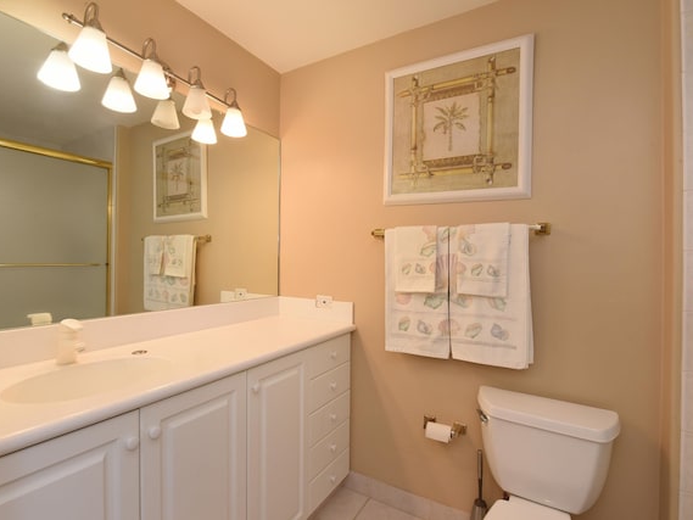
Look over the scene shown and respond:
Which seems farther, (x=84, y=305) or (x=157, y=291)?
(x=157, y=291)

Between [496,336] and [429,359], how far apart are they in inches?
14.1

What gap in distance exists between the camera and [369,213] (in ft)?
5.51

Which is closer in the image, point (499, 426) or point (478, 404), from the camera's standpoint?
point (499, 426)

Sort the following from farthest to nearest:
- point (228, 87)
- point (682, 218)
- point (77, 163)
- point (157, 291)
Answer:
point (228, 87)
point (157, 291)
point (77, 163)
point (682, 218)

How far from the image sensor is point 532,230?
50.3 inches

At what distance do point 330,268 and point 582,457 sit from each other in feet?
4.29

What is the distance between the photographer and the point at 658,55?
1.11m

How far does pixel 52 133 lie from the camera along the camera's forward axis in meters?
1.15

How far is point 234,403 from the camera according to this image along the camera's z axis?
109 centimetres

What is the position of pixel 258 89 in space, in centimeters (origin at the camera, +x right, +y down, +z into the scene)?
(-50, -98, 186)

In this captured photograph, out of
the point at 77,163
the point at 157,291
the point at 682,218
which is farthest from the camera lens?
the point at 157,291

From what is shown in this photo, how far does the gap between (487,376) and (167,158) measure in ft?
5.69

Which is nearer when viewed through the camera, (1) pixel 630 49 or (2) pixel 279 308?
(1) pixel 630 49

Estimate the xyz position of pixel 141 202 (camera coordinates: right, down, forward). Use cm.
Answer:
(-86, -24, 138)

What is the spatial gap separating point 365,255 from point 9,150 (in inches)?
54.3

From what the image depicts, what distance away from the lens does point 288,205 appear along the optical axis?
6.46 feet

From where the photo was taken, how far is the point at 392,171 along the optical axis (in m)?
1.61

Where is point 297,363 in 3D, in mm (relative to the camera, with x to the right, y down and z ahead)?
(-201, 434, 1348)

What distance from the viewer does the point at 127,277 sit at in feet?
4.38

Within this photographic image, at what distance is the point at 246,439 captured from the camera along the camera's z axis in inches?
44.5

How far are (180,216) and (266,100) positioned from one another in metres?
0.88

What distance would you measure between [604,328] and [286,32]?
6.43ft
